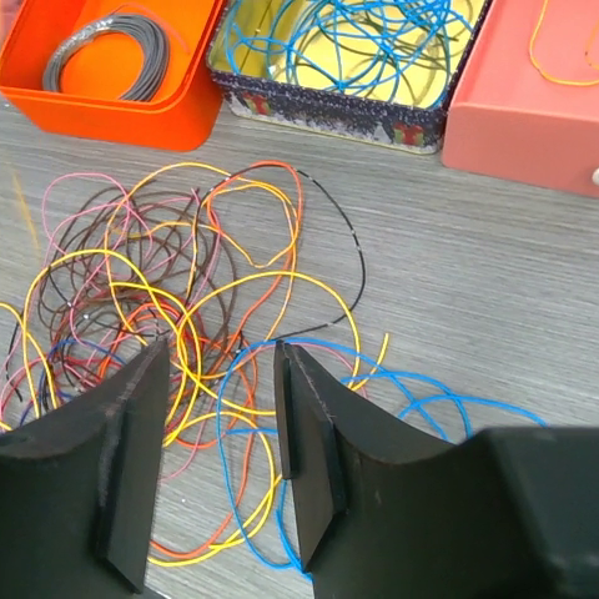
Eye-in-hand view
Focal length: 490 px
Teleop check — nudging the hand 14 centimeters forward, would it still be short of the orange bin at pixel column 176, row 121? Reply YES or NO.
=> YES
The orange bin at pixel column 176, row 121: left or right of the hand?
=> left
